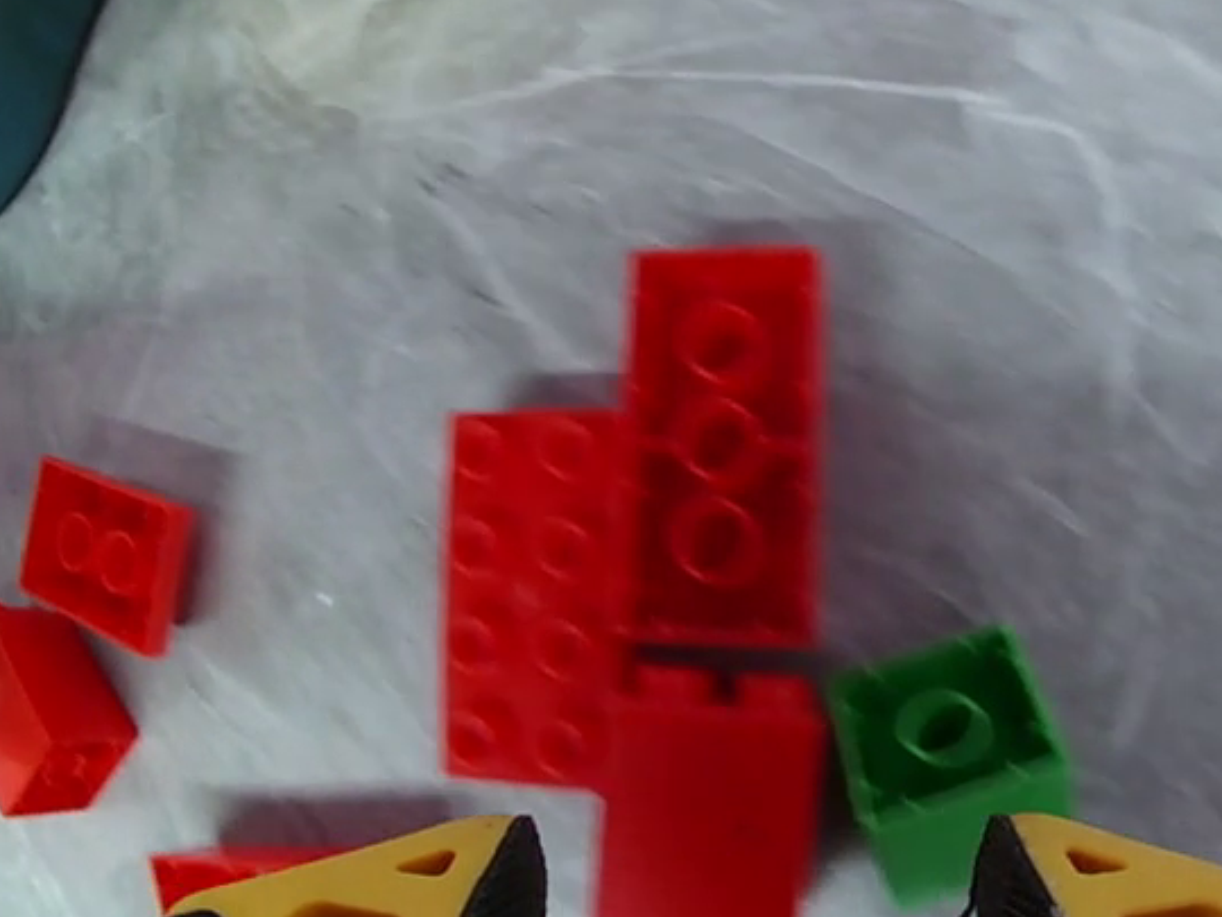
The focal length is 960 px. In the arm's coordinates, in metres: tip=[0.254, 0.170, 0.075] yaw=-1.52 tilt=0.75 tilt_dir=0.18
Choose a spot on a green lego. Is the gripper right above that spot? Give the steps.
Green lego: at (949, 741)
Spot straight below the gripper: (799, 800)
Error right in the image: about 0.023 m
Error up in the image: about 0.007 m
Image right, in the arm's axes = (cos(yaw), sin(yaw)) = (cos(-1.52), sin(-1.52)) = (0.051, -0.999)
Image up, in the arm's axes = (-sin(yaw), cos(yaw)) = (0.999, 0.051)
Move = error right * image right + error up * image up = 0.023 * (0.051, -0.999) + 0.007 * (0.999, 0.051) = (0.008, -0.023) m
Target = tip + move = (0.254, 0.170) + (0.008, -0.023) = (0.262, 0.147) m
Distance to move = sqrt(0.008^2 + (-0.023)^2) = 0.024 m
Lined up (within 0.02 m)? 0.024 >= 0.02, so no
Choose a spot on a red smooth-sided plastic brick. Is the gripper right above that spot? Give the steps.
Red smooth-sided plastic brick: at (44, 721)
Spot straight below the gripper: (799, 800)
Error right in the image: about -0.155 m
Error up in the image: about -0.003 m
Image right, in the arm's axes = (cos(yaw), sin(yaw)) = (cos(-1.52), sin(-1.52)) = (0.051, -0.999)
Image up, in the arm's axes = (-sin(yaw), cos(yaw)) = (0.999, 0.051)
Move = error right * image right + error up * image up = -0.155 * (0.051, -0.999) + (-0.003) * (0.999, 0.051) = (-0.011, 0.155) m
Target = tip + move = (0.254, 0.170) + (-0.011, 0.155) = (0.243, 0.325) m
Distance to move = sqrt((-0.011)^2 + 0.155^2) = 0.155 m
Lined up (within 0.02 m)? 0.155 >= 0.02, so no
